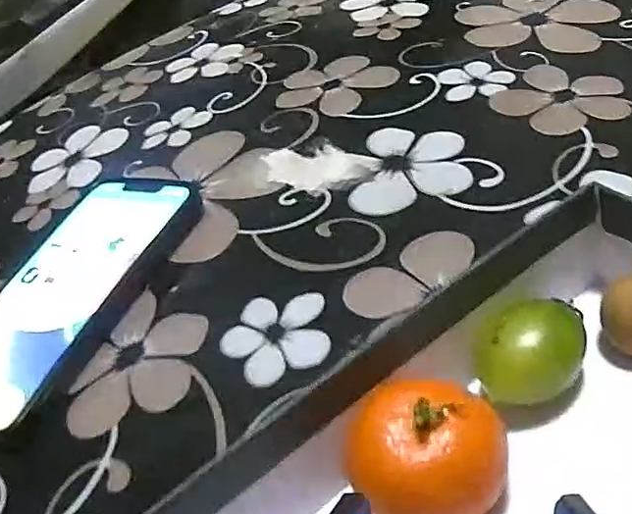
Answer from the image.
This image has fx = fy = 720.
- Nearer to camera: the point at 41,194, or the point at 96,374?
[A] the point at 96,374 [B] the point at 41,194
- [A]
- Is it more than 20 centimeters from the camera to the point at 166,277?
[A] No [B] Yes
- [B]
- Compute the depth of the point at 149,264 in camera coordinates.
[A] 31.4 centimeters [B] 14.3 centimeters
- [A]
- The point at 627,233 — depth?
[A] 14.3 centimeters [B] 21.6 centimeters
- [B]
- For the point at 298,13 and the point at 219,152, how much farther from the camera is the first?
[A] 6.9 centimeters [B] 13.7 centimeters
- [B]
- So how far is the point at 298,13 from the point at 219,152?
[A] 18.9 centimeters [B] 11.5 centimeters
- [A]
